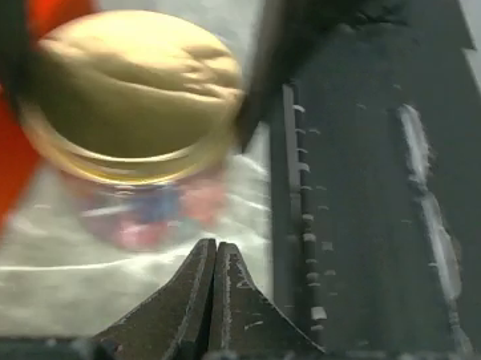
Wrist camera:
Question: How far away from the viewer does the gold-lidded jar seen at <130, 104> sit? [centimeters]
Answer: 19.2 centimeters.

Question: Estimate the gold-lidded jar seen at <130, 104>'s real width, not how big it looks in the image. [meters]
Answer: 0.080 meters.

